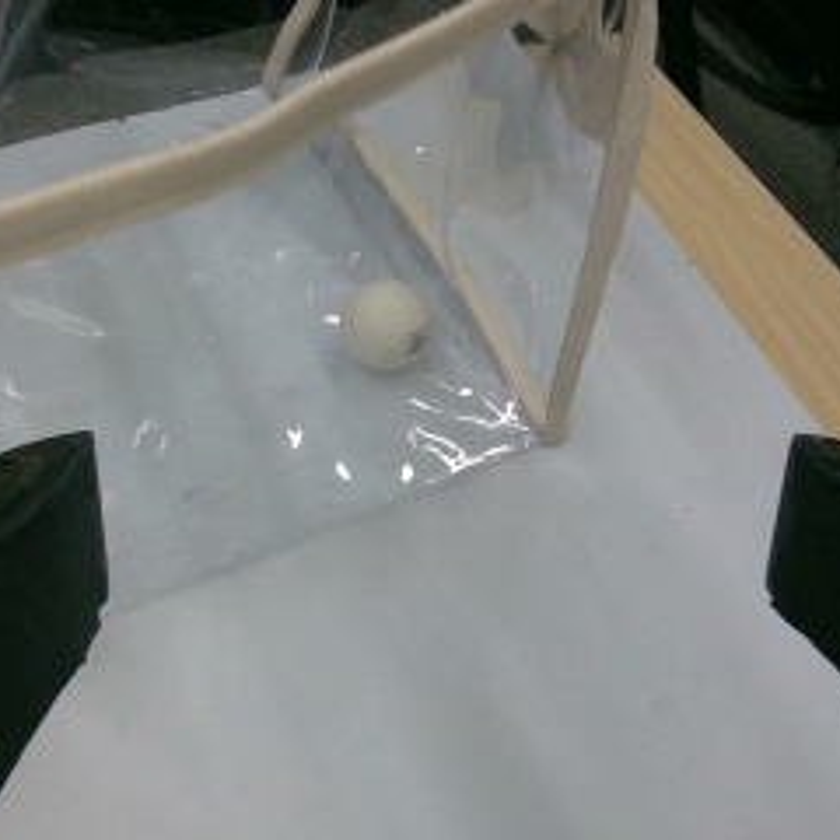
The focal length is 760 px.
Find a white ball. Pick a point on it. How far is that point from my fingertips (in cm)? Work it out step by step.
Where the fingertips would meet: pixel (433, 463), depth: about 11.2 cm
White ball: pixel (386, 313), depth: about 37.0 cm
Ahead = object depth - fingertip depth = 37.0 - 11.2 = 25.8 cm
Right of the fingertips: about -0.2 cm
Down from the fingertips: about -5.8 cm
Distance = sqrt(ahead^2 + right^2 + down^2) = sqrt(25.8^2 + (-0.2)^2 + (-5.8)^2) = 26.4 cm
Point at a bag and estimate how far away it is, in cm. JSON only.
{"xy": [113, 183], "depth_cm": 11.8}
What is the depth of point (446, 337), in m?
0.37
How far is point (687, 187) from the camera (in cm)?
45.2
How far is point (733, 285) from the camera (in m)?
0.42
